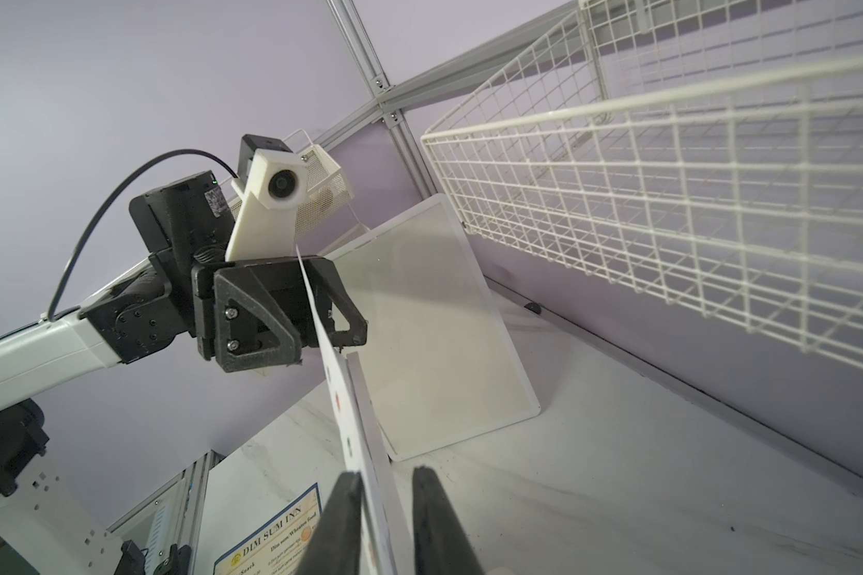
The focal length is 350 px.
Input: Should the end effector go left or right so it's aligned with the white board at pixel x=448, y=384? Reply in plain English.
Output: The white board at pixel x=448, y=384? right.
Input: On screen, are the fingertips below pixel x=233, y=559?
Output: No.
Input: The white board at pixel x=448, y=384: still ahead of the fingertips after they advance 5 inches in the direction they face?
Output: yes
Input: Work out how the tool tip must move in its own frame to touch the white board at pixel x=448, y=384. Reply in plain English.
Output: Go 3.5 inches right, 9.2 inches down and 12.3 inches forward.
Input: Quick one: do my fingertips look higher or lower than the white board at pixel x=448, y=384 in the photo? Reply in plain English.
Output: In the photo, the fingertips appear lower than the white board at pixel x=448, y=384.
